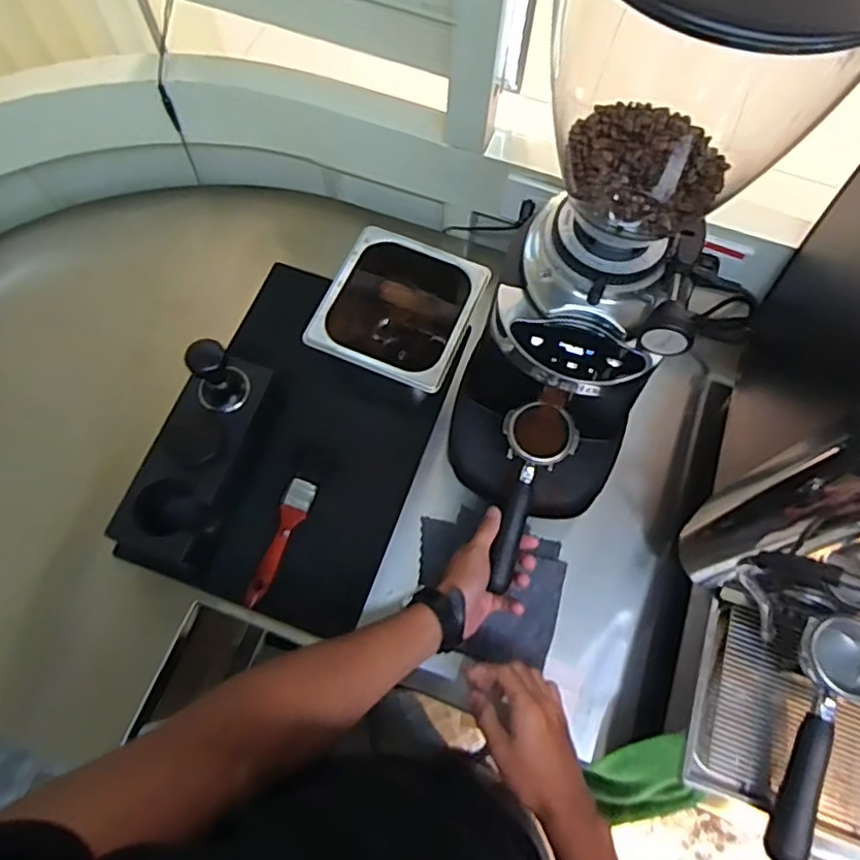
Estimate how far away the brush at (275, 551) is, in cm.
74.1
